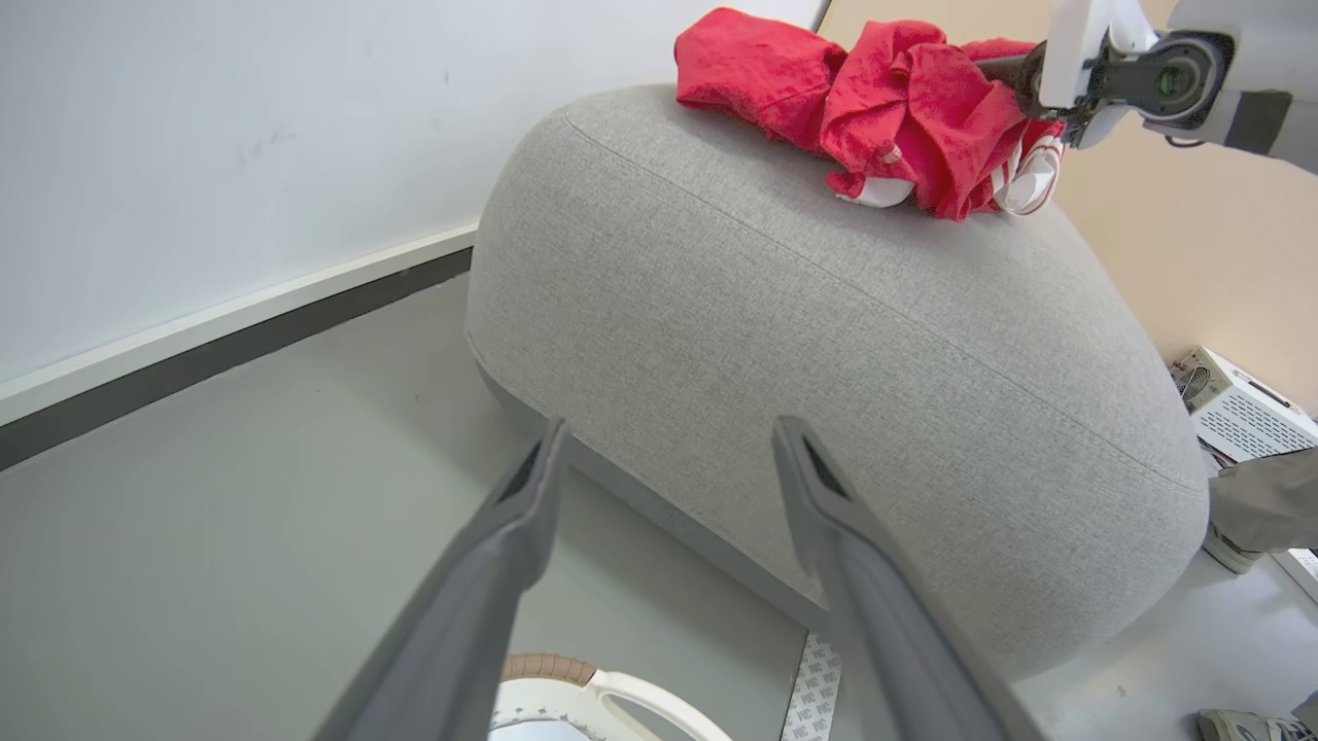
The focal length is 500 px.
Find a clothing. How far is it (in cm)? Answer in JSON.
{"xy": [906, 114], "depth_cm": 30.0}
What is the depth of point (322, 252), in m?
0.502
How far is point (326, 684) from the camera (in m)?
0.336
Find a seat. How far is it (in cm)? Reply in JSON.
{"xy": [824, 340], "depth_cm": 30.8}
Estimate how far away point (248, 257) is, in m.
0.436
